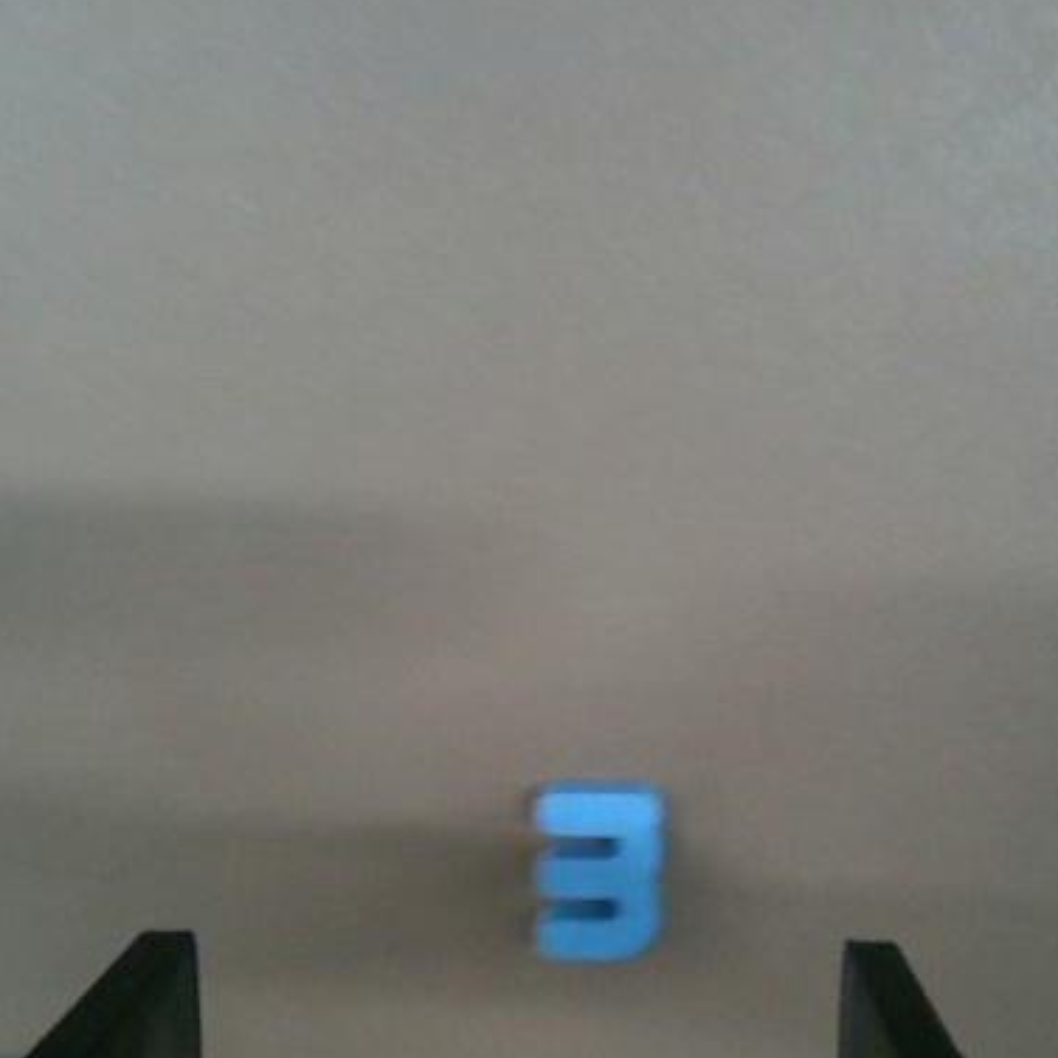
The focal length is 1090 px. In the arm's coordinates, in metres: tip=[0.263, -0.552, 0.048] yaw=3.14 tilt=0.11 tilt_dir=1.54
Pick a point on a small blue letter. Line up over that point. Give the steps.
Small blue letter: at (597, 876)
Going straight down, the gripper lands at: (539, 845)
Offset right in the picture: about 0.012 m
Offset up in the picture: about -0.006 m
Picture right, in the arm's axes = (cos(yaw), sin(yaw)) = (cos(3.14), sin(3.14)) = (-1.000, 0.002)
Picture up, in the arm's axes = (-sin(yaw), cos(yaw)) = (-0.002, -1.000)
Move = offset right * picture right + offset up * picture up = 0.012 * (-1.000, 0.002) + (-0.006) * (-0.002, -1.000) = (-0.012, 0.006) m
New position = tip + move = (0.263, -0.552) + (-0.012, 0.006) = (0.251, -0.546) m
Length of the move = sqrt((-0.012)^2 + 0.006^2) = 0.013 m
Already lined up (within 0.02 m)? 0.013 < 0.02, so yes
